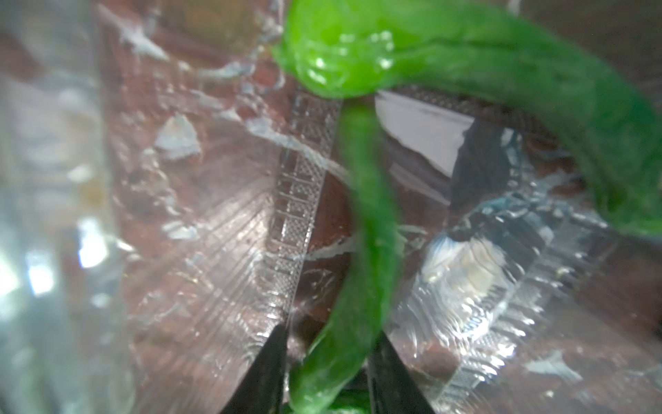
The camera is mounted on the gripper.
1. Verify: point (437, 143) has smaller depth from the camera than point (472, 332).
Yes.
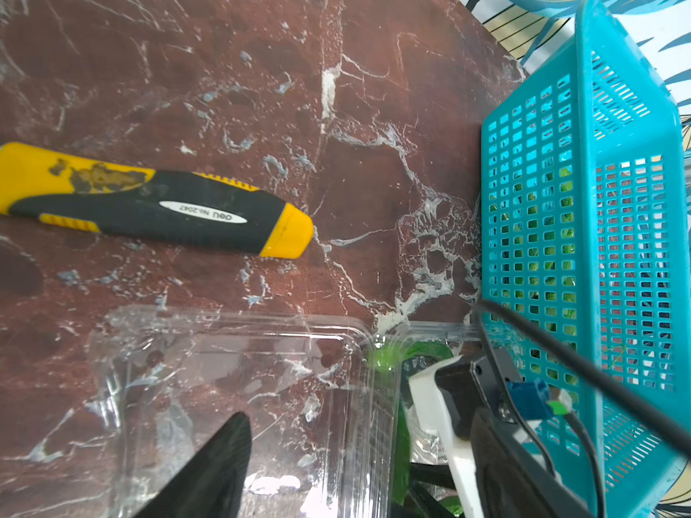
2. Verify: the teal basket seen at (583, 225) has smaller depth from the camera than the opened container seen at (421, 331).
Yes.
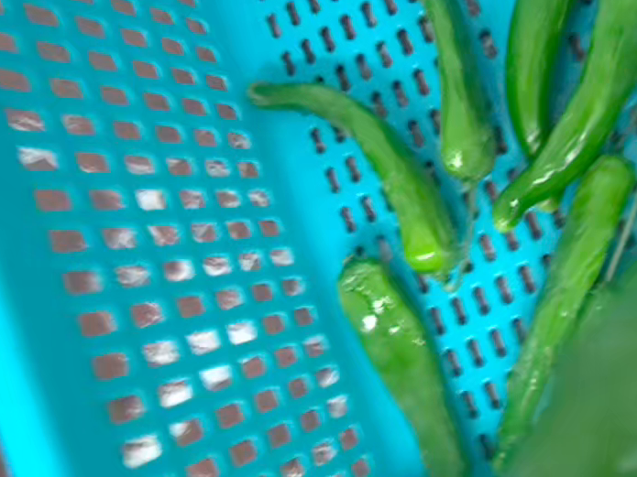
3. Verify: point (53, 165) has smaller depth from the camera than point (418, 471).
Yes.
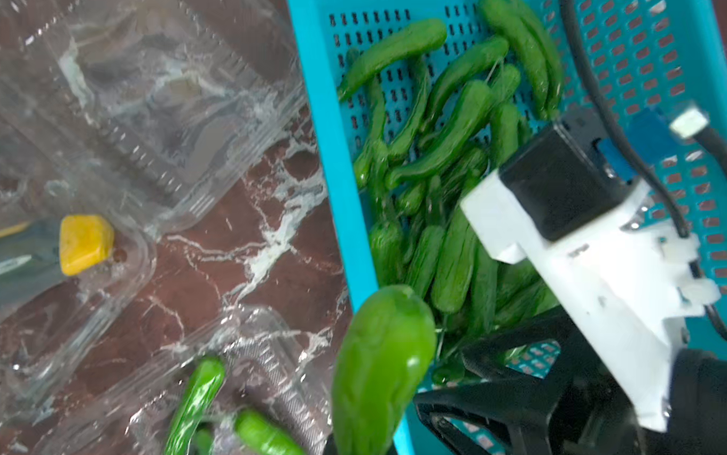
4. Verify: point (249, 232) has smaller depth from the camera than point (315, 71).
No.
